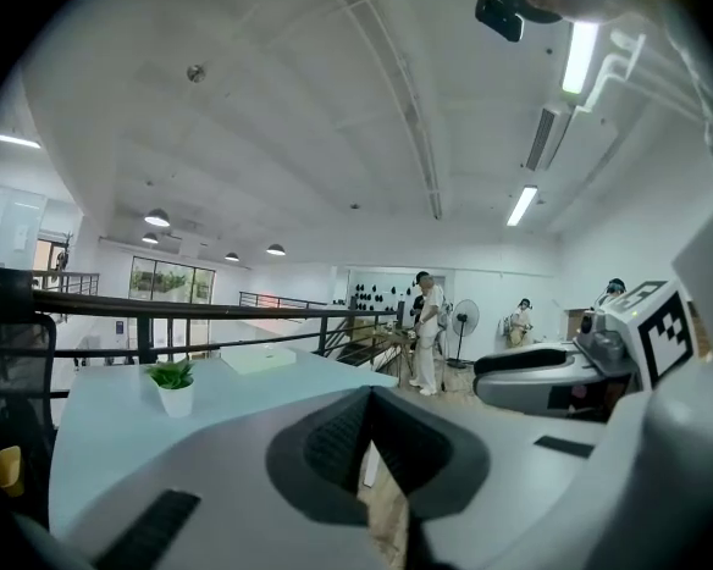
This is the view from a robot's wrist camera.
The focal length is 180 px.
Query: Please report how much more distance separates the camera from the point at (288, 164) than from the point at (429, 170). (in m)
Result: 0.50 m.
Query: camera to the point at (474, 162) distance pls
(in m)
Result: 2.34 m.
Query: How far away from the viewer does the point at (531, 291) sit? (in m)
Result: 3.08 m.
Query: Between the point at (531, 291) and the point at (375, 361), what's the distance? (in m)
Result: 3.72 m.
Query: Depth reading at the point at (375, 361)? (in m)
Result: 3.07 m.
